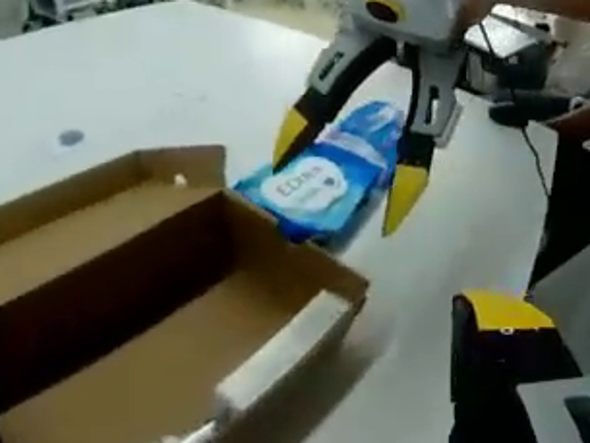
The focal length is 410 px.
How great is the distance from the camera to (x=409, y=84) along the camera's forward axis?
81.1cm

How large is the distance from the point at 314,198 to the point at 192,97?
340mm

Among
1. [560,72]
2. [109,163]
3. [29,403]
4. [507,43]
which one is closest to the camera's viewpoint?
[29,403]

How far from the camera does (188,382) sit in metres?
0.30

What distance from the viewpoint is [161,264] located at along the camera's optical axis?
1.090ft

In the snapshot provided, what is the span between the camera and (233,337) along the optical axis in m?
0.34

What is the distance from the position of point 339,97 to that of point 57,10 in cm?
264.7

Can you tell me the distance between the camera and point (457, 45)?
0.25m

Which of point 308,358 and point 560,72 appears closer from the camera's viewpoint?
point 308,358

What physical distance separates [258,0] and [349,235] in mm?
4396

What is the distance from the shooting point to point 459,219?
503 mm

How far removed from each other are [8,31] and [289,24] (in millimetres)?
2519

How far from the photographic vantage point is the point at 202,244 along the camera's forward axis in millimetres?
361

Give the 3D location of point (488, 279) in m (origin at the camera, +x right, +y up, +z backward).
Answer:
(0.221, -0.076, -0.430)

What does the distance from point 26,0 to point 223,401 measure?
321.0cm

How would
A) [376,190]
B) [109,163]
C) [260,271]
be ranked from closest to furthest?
[260,271] < [109,163] < [376,190]

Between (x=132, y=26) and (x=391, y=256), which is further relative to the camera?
(x=132, y=26)

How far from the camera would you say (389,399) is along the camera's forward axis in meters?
0.32

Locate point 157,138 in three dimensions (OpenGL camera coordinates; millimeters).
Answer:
(-194, 115, -548)

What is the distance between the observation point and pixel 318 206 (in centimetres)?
43.4

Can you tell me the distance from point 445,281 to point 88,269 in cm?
34.8

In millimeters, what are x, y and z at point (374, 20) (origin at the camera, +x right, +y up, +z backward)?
(55, 125, -237)

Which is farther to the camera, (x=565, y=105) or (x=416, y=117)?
(x=565, y=105)
